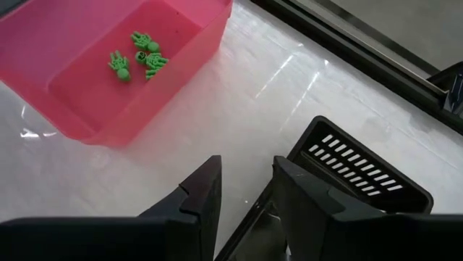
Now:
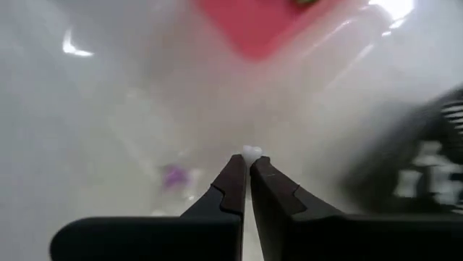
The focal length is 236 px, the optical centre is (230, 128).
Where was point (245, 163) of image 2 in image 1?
on the gripper
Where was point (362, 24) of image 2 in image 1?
[223, 89]
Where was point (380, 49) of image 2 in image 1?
[245, 109]
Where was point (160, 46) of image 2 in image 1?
[20, 153]
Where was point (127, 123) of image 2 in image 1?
out of view
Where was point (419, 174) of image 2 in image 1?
hidden
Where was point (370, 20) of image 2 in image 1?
[230, 85]
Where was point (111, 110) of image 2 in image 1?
out of view
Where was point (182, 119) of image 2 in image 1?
hidden
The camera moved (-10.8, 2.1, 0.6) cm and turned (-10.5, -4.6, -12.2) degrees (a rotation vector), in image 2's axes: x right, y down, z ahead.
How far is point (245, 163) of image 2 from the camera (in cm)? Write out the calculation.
Same point in image 1: it moves with the camera, so can't triangulate
Depth by eye ~ 9.8 cm
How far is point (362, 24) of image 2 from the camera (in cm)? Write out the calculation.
Same point in image 1: (223, 89)
Lens distortion: small
Without the rotation = (223, 89) rotated by (10.5, 4.6, 12.2) degrees = (256, 44)
Disparity in x = 256 - 362 = -106 px
Pixels from centre = 256 - 230 = 26 px
Depth = (focal length * move right - pixels from centre * move ahead) / disparity = (236 * (-10.8) - 26 * 0.6) / (-106) = (-2548.8 - 15.6) / (-106) = -2564.4 / (-106) = 24.2 cm
